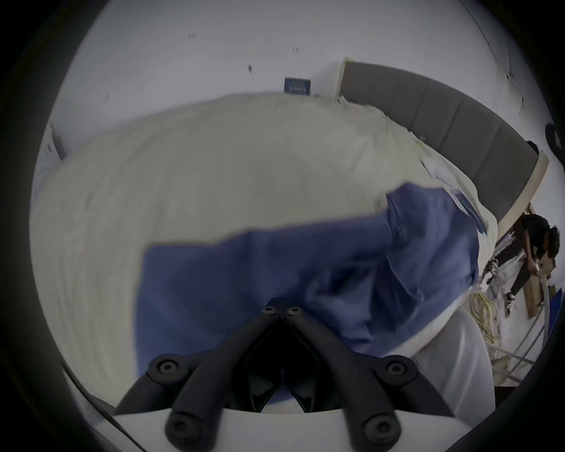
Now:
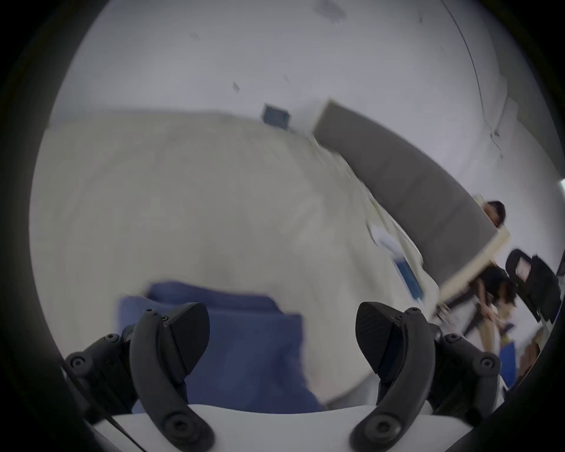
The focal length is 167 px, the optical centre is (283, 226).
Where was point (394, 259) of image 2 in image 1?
[452, 191]
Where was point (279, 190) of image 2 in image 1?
[325, 133]
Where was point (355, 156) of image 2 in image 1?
[386, 103]
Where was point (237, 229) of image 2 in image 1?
[295, 163]
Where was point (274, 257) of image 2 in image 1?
[340, 183]
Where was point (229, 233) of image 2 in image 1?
[288, 166]
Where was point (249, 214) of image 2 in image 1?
[303, 151]
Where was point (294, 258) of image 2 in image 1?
[361, 184]
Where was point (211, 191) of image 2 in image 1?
[258, 139]
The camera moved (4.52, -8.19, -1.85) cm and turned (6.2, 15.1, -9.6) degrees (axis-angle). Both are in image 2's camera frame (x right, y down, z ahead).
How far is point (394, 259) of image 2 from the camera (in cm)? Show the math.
In image 1: (452, 191)
Lens distortion: too large to triangulate
Depth ≈ 43.3 cm
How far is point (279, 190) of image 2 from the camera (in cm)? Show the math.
In image 1: (325, 133)
Lens distortion: too large to triangulate
Depth ≈ 41.8 cm
